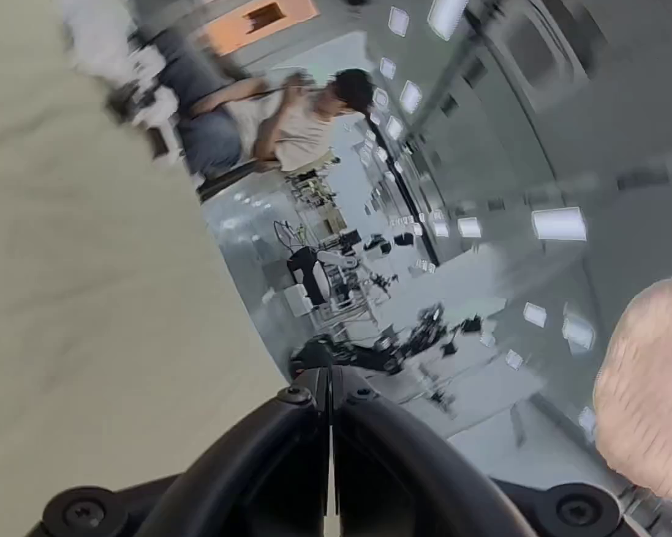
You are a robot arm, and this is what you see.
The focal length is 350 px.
Find the distance between the spot at (172, 165) and the spot at (131, 314). (Unit: cm) About 41.7 cm.
From the viewpoint of this shot, is the spot at (172, 165) under 50 cm away? Write 1 for yes and 0 for no. 0
distance the spot at (236, 327) and the spot at (218, 181)
(Unit: cm) About 70.6 cm.
Does the spot at (131, 314) lie farther from the camera than the spot at (236, 327)? Write 1 for yes and 0 for no. 0
which is deeper the spot at (50, 66) or the spot at (285, 358) The spot at (285, 358).
Which is at a greater distance from the camera, the spot at (78, 62) or the spot at (218, 181)? The spot at (218, 181).
What is the direct line distance between the spot at (78, 62) and the spot at (285, 358)? (Unit: cm) About 262.9 cm.
